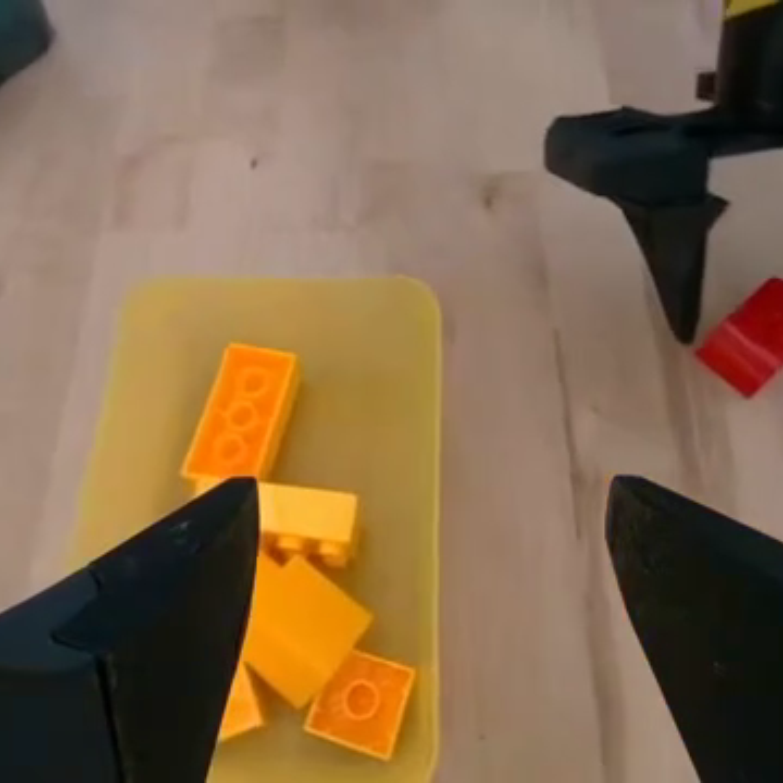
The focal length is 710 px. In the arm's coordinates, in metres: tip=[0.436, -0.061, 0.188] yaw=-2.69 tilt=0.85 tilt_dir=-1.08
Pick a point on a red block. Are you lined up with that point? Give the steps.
Red block: at (779, 318)
Going straight down, the gripper lands at: (415, 668)
Error right in the picture ≈ 0.161 m
Error up in the picture ≈ 0.140 m
Picture right, in the arm's axes = (cos(yaw), sin(yaw)) = (cos(-2.69), sin(-2.69)) = (-0.900, -0.436)
Picture up, in the arm's axes = (-sin(yaw), cos(yaw)) = (0.436, -0.900)
Move = error right × picture right + error up × picture up = 0.161 × (-0.900, -0.436) + 0.140 × (0.436, -0.900) = (-0.084, -0.196) m
Goal = tip + move = (0.436, -0.061) + (-0.084, -0.196) = (0.352, -0.257) m
Distance to move = √((-0.084)² + (-0.196)²) = 0.213 m
Lined up (within 0.02 m)? 0.213 ≥ 0.02, so no
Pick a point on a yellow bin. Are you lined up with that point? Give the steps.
Yellow bin: at (357, 325)
Going straight down, the gripper lands at: (415, 668)
Error right in the picture ≈ -0.020 m
Error up in the picture ≈ 0.133 m
Picture right, in the arm's axes = (cos(yaw), sin(yaw)) = (cos(-2.69), sin(-2.69)) = (-0.900, -0.436)
Picture up, in the arm's axes = (-sin(yaw), cos(yaw)) = (0.436, -0.900)
Move = error right × picture right + error up × picture up = -0.020 × (-0.900, -0.436) + 0.133 × (0.436, -0.900) = (0.076, -0.111) m
Goal = tip + move = (0.436, -0.061) + (0.076, -0.111) = (0.512, -0.172) m
Distance to move = √(0.076² + (-0.111)²) = 0.135 m
Lined up (within 0.02 m)? 0.135 ≥ 0.02, so no
